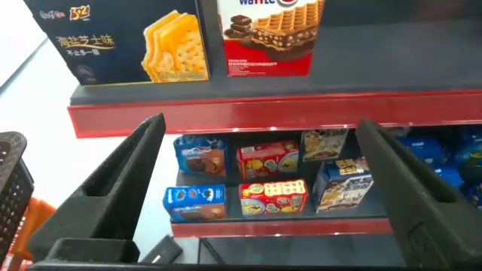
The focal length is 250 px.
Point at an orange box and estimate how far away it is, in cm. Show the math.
Location: (273, 196)
Edge pixels: (240, 200), (307, 195)
Apparent size = sqrt((307 - 240)^2 + (200 - 195)^2) = 67 px
Real size: about 14.1 cm
Depth = focal length * real size / apparent size = 250 * 14.1 / 67 = 52.6 cm
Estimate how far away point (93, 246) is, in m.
0.064
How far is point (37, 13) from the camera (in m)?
0.230
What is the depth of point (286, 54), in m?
0.267
